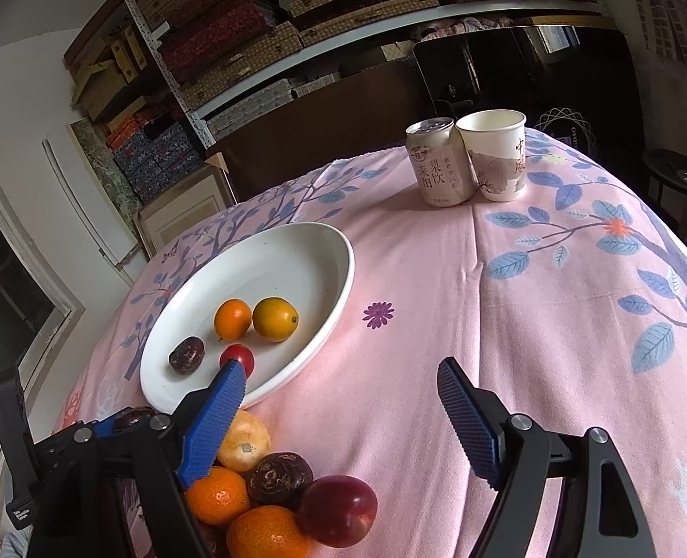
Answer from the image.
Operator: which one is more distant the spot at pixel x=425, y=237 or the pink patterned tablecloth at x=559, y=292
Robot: the spot at pixel x=425, y=237
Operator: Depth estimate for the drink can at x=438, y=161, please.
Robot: 27.4 cm
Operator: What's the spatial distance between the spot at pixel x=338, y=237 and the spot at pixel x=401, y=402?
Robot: 17.1 cm
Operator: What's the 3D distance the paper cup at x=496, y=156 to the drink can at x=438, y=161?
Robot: 6.1 cm
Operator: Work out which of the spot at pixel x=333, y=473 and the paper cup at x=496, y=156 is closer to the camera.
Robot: the spot at pixel x=333, y=473
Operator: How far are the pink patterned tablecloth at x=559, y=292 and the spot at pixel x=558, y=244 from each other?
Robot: 5.3 cm
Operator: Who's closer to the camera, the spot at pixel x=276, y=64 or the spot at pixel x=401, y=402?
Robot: the spot at pixel x=401, y=402
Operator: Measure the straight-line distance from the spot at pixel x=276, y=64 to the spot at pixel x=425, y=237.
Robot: 102.5 cm
